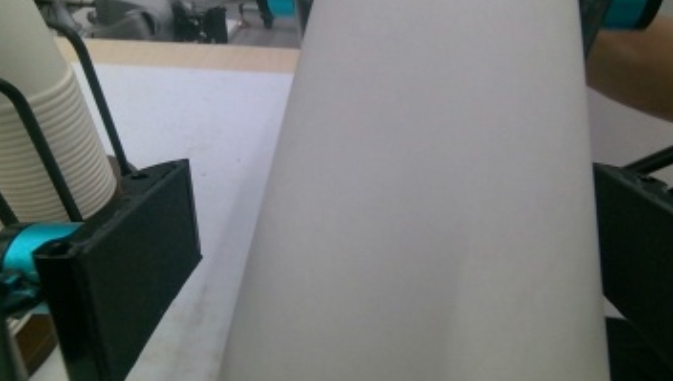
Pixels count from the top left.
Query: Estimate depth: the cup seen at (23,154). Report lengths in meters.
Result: 0.242 meters
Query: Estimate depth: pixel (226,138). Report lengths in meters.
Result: 0.397 meters
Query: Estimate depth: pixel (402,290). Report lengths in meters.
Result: 0.066 meters
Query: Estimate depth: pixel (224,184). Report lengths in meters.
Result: 0.347 meters
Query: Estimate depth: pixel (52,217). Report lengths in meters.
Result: 0.277 meters
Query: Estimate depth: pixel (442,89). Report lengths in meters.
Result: 0.074 meters
